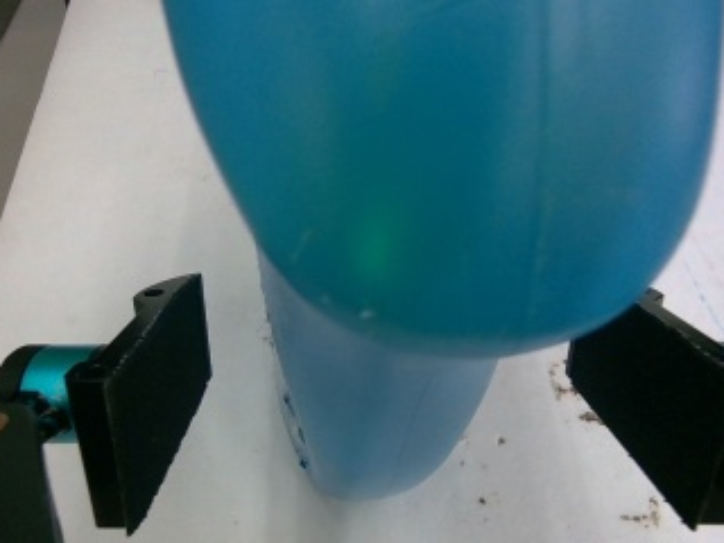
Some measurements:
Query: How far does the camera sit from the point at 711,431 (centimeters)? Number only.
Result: 7.1
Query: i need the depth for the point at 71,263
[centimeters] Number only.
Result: 20.0
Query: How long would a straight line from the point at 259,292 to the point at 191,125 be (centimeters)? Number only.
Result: 10.3
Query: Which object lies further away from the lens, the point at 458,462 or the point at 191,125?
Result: point at 191,125
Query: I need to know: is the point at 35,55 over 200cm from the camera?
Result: no
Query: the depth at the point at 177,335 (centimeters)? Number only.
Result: 8.5
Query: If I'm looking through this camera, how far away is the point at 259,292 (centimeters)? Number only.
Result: 19.9
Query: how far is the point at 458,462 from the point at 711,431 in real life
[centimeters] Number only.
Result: 11.2
